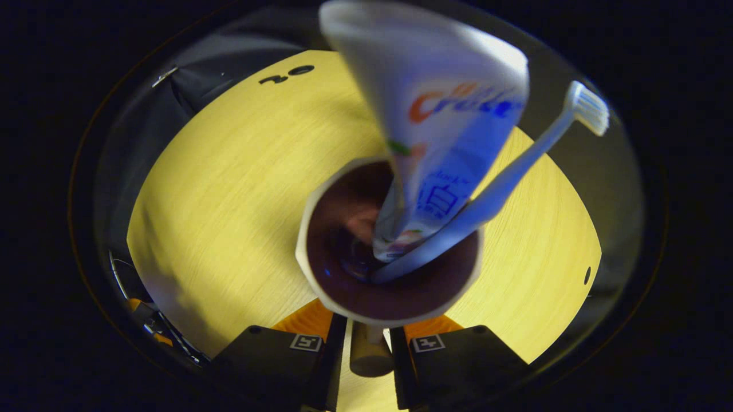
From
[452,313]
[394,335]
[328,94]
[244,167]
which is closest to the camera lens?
[394,335]

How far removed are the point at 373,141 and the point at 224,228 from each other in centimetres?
21.6

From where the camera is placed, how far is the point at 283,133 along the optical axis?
205 mm

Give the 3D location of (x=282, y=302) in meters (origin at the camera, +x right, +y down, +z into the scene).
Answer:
(-0.088, 0.109, 0.156)

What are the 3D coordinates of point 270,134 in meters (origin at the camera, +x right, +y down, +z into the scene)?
(-0.130, -0.117, 0.204)

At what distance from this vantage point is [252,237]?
0.172 m

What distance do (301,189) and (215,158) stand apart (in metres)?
0.171

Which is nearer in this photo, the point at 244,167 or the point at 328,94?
the point at 244,167

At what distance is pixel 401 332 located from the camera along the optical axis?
0.079 metres

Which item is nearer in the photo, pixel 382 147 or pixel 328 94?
pixel 382 147

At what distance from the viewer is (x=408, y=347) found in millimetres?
64

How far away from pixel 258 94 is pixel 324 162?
0.812 feet

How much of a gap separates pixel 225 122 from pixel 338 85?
21.0 centimetres

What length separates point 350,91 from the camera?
8.90 inches

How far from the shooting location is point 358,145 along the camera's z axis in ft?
0.658

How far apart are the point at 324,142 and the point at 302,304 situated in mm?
204

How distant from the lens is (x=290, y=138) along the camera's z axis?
0.664ft

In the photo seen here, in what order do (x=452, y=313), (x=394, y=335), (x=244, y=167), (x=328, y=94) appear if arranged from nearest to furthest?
(x=394, y=335), (x=452, y=313), (x=244, y=167), (x=328, y=94)

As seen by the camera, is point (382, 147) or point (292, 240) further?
point (382, 147)

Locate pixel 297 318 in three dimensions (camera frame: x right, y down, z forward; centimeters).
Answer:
(-4.3, 7.6, 9.1)

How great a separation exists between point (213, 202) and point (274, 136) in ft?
0.425

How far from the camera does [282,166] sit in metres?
0.192

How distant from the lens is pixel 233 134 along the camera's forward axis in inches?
8.12
